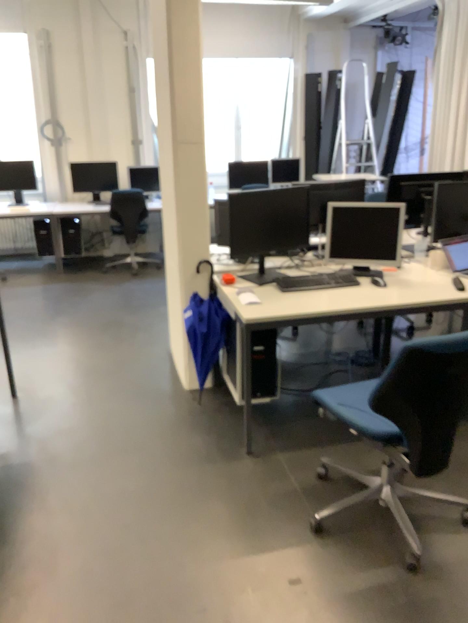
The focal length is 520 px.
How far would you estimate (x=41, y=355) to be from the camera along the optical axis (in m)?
3.84

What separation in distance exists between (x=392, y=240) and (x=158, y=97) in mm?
1533

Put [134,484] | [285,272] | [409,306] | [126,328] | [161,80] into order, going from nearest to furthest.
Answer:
1. [134,484]
2. [409,306]
3. [161,80]
4. [285,272]
5. [126,328]

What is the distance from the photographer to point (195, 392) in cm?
328

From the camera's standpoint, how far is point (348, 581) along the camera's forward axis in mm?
1875

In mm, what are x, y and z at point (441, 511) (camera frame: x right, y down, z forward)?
(894, 888, 2248)

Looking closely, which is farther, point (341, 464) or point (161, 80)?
point (161, 80)

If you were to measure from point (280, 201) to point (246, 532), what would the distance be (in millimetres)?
1742

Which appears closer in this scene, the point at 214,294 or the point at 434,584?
the point at 434,584

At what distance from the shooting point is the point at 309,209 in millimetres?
3273

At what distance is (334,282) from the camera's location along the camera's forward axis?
2.89 m

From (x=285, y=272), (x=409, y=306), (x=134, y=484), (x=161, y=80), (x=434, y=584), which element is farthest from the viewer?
(x=285, y=272)

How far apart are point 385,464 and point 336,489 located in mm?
262

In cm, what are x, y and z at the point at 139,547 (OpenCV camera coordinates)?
(-37, 95, 205)

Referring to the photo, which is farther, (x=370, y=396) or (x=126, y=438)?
(x=126, y=438)

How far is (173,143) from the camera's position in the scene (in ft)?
9.36

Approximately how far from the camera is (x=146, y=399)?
319 cm

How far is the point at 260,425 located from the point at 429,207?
5.67ft

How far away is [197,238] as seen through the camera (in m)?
3.04

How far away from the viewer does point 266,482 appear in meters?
2.41

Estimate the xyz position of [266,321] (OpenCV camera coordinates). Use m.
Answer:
(0.15, 0.08, 2.47)

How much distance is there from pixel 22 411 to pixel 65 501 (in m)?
0.95

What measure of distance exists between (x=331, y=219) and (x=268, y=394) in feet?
3.57
